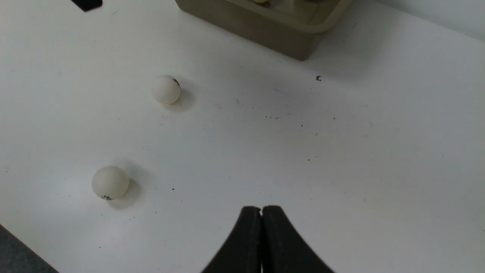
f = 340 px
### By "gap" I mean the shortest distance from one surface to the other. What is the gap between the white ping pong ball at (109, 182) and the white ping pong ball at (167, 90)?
4 inches

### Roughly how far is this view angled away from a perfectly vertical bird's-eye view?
29 deg

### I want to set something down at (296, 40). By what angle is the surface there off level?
77 deg

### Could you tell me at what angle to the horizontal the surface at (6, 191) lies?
0 deg

